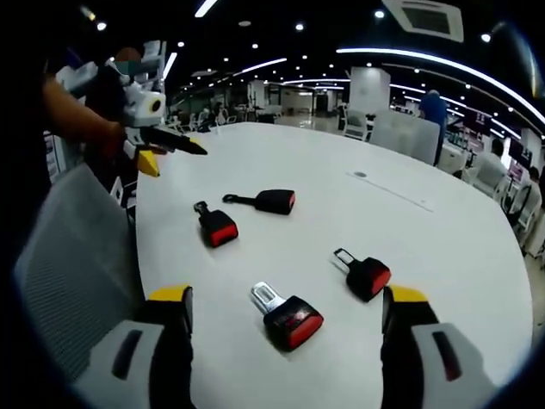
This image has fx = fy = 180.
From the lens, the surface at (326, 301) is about 188 mm away.
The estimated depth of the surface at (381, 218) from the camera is 325 mm.
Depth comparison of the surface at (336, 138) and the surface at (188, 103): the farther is the surface at (188, 103).
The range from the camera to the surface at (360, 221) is 319 mm.
